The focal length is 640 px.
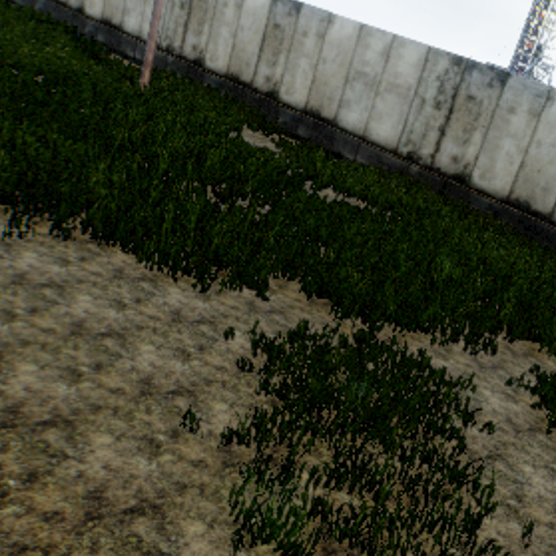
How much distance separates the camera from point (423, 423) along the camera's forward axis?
5.82 metres

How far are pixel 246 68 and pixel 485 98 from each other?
8726mm

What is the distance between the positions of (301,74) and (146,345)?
15.6 m

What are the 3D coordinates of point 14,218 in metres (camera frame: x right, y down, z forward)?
(-2.56, -0.58, 7.23)

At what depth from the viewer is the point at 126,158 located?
10.7 metres

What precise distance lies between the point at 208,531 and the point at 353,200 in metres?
11.3

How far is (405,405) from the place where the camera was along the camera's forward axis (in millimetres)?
5861

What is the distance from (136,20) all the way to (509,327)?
830 inches

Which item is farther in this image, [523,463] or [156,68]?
[156,68]

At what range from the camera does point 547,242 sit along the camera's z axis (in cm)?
1468

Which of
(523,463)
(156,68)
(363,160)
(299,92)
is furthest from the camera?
(156,68)

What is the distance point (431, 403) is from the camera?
20.5ft

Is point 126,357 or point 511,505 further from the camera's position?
point 126,357

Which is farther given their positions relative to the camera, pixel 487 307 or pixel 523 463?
pixel 487 307

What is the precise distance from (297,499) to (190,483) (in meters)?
0.73

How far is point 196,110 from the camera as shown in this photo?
17.5m

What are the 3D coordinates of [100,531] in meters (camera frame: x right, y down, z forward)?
(-0.97, 1.45, 3.82)

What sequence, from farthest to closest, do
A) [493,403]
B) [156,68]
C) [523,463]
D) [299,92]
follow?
[156,68] > [299,92] > [493,403] > [523,463]

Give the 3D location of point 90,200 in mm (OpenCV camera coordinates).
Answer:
(-2233, -943, 8734)

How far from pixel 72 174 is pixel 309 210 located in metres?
4.06

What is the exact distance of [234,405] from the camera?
212 inches

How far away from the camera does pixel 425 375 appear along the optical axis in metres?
6.82

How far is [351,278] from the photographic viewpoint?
8328 millimetres
